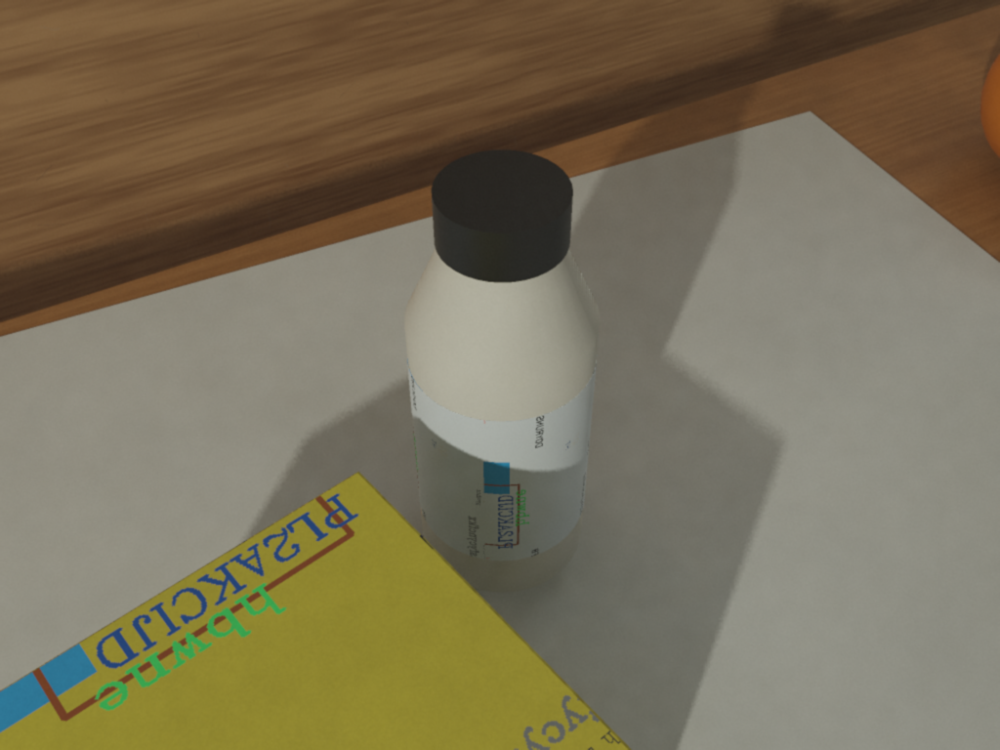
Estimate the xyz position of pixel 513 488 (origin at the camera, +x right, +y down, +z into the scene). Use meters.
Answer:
(0.003, 0.028, 0.260)

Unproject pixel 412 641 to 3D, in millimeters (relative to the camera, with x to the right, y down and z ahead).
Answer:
(-16, 50, 200)

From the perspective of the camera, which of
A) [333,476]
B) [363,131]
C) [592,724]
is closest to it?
[592,724]

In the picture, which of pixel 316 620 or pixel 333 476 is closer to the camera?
pixel 316 620

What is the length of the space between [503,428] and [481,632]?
57 millimetres

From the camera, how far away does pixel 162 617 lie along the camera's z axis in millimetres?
204

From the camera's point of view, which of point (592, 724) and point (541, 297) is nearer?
point (592, 724)

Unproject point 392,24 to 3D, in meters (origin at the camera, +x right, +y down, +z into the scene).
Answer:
(-0.070, -0.229, 0.697)

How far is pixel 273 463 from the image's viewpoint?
0.325 meters

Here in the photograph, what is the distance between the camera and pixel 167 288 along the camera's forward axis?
384 millimetres

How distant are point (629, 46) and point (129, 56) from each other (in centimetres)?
37.1

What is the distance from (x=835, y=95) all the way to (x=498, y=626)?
357 millimetres

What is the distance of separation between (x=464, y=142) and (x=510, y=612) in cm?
55.5

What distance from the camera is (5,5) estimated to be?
57.3 centimetres

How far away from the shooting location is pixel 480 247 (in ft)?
0.716

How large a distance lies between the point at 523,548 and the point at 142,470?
124mm

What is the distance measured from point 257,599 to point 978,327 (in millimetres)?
272

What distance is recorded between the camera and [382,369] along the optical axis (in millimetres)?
353

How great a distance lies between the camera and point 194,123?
67.2 cm

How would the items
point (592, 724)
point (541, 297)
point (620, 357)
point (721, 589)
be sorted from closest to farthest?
point (592, 724) < point (541, 297) < point (721, 589) < point (620, 357)

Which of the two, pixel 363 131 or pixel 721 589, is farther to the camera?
pixel 363 131

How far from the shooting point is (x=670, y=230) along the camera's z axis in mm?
405

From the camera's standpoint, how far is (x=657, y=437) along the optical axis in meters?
0.332
